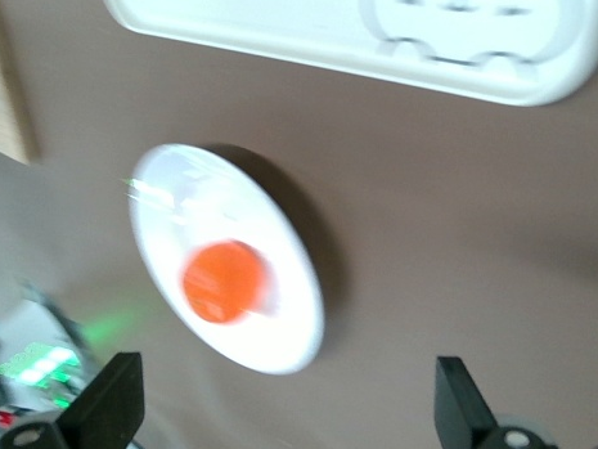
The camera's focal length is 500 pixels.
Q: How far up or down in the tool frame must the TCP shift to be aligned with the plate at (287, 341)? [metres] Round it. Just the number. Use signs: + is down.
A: 0.10
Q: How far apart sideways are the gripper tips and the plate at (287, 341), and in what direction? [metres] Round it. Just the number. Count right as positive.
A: -0.02
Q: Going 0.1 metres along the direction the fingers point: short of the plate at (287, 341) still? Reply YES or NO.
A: YES.
